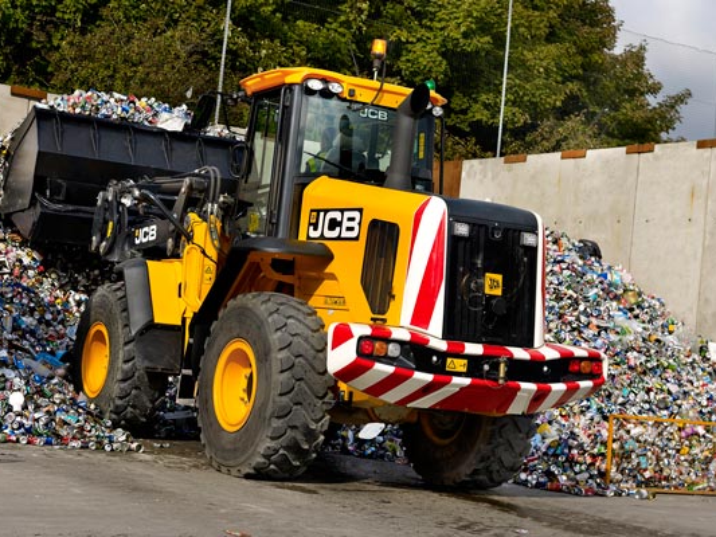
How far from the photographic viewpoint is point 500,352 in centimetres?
801

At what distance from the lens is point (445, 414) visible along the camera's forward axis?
30.2 ft

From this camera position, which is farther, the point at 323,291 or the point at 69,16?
the point at 69,16

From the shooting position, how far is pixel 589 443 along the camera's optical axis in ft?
37.3

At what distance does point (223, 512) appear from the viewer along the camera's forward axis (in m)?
6.77

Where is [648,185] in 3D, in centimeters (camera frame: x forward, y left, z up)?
(1754, -416, 118)

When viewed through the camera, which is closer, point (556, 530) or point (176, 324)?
point (556, 530)

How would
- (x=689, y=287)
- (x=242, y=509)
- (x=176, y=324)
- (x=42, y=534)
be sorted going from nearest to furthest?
(x=42, y=534) < (x=242, y=509) < (x=176, y=324) < (x=689, y=287)

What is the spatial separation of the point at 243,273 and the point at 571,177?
427 inches

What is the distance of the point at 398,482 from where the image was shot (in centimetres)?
930

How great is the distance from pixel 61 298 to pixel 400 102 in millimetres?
6402

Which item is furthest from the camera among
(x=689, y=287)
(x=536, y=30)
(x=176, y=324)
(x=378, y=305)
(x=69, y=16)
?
(x=536, y=30)

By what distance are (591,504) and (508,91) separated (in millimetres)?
20919

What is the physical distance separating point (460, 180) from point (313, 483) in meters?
12.9

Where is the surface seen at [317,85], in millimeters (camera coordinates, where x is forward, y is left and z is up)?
(8723, 288, 1311)

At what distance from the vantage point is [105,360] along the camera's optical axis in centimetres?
1051

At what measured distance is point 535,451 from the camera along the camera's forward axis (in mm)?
11039

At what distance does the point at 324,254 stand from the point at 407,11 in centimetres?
2450

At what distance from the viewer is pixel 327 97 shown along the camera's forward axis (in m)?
8.83

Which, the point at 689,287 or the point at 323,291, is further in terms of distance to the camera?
the point at 689,287

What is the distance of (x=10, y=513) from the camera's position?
20.1ft

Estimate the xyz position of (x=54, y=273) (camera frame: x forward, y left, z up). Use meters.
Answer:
(14.41, 3.60, -0.06)

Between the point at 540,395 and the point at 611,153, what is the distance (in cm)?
1072
